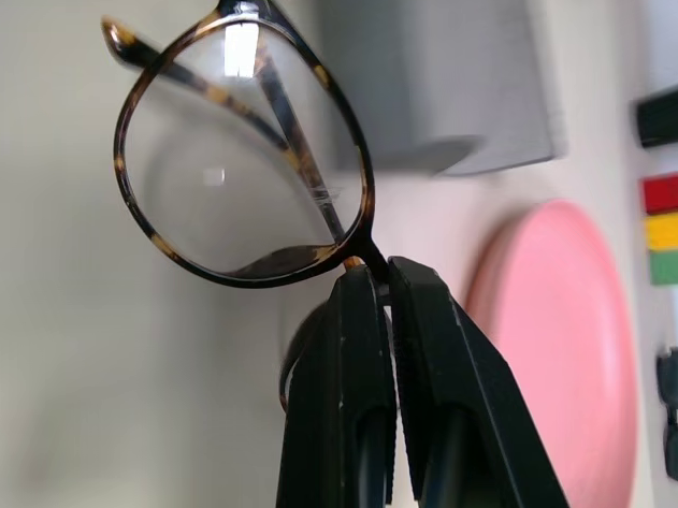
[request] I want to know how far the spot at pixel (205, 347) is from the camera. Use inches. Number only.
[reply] 4.1
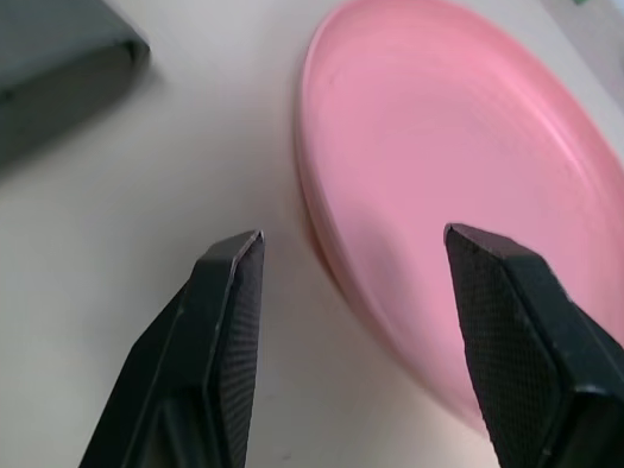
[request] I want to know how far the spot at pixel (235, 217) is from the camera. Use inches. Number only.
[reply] 5.4
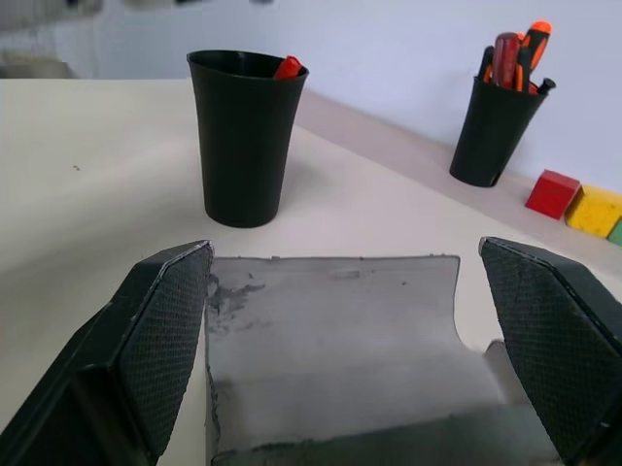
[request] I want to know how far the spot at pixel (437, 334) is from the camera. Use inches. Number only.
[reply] 8.9
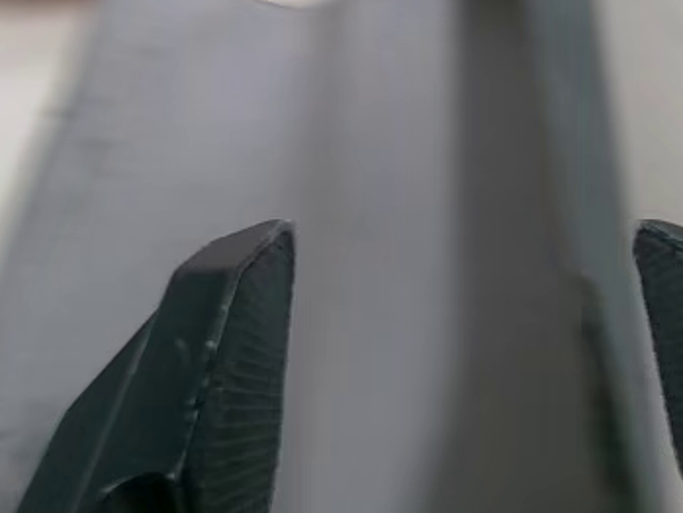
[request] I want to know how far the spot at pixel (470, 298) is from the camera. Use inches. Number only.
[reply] 5.9
